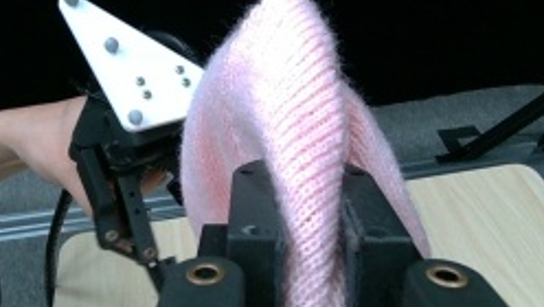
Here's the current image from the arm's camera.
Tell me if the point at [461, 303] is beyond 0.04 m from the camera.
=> Yes.
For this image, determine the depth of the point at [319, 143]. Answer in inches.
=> 3.6
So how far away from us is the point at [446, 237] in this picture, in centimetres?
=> 54.9
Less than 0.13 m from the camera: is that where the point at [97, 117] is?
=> No.
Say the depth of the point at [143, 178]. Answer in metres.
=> 0.286
